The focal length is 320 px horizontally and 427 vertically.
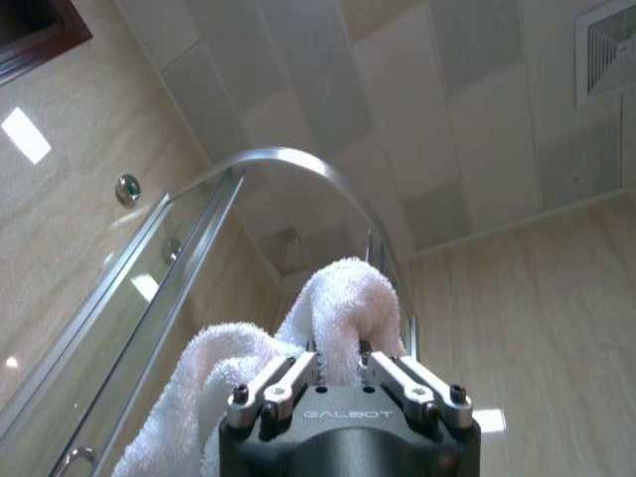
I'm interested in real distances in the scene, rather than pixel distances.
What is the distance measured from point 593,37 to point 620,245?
2.079ft

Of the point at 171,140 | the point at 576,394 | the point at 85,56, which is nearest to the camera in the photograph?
the point at 576,394

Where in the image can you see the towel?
[344,303]

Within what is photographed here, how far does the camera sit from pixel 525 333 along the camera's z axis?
1299 millimetres

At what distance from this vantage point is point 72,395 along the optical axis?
1004mm

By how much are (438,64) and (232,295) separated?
1.329m

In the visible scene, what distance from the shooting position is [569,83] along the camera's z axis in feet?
4.210

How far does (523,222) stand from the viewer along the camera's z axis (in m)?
1.614

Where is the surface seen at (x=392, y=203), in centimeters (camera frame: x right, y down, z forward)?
(36.4, -17.4, 170.2)

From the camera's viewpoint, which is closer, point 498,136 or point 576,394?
point 576,394

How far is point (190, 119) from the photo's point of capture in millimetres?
1676

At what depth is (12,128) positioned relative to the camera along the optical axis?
103.7 cm

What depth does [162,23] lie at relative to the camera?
143.3 centimetres

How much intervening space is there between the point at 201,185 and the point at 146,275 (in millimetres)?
365

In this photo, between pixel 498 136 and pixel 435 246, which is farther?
pixel 435 246

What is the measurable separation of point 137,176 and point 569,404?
1.799 meters

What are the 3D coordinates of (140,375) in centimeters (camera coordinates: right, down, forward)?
(-43.9, 23.0, 76.6)

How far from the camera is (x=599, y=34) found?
3.885ft
